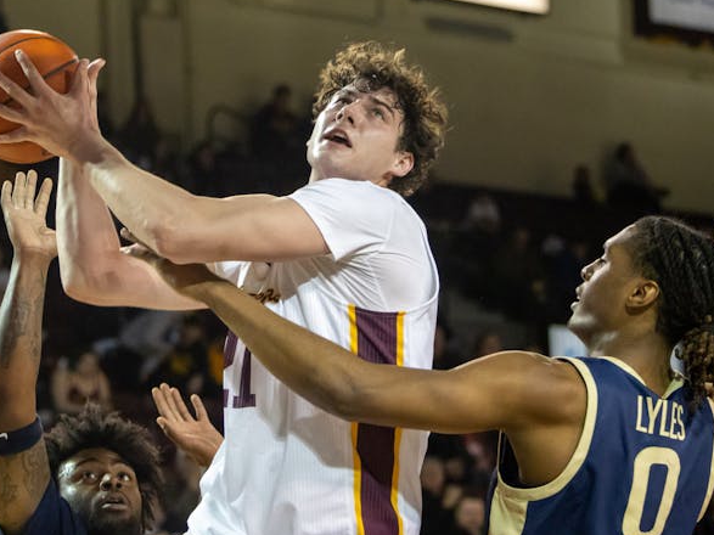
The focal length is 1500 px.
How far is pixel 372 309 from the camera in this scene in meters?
3.23

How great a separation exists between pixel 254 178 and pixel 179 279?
9.20m

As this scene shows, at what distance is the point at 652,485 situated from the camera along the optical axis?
3167 mm

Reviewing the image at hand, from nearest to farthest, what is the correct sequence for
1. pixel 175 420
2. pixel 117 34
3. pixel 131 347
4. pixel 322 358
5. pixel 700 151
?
pixel 322 358 < pixel 175 420 < pixel 131 347 < pixel 117 34 < pixel 700 151

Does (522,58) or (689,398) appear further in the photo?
(522,58)

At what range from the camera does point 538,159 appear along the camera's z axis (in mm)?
15861

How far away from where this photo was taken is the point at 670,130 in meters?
16.8

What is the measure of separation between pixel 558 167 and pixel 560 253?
7.75 feet

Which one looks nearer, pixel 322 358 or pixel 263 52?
pixel 322 358

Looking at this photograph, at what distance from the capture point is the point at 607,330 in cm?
332

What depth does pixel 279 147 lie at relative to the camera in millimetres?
12945

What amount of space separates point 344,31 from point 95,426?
33.9 ft

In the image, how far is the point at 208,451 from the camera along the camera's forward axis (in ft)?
13.9

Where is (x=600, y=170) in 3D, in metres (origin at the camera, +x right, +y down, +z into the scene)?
(2.59, -1.03, 15.95)

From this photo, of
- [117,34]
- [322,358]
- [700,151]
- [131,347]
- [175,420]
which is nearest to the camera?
[322,358]

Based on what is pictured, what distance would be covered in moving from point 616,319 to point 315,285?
0.67 metres

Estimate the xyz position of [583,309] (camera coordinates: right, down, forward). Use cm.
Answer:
(51, 9, 336)

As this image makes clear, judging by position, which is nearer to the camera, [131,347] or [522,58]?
[131,347]

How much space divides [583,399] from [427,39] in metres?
12.4

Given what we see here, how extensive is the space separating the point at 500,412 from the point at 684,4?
13.7 metres

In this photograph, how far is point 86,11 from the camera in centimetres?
1349

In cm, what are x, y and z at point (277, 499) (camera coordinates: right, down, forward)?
(-17, 48, 313)

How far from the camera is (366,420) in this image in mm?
2990
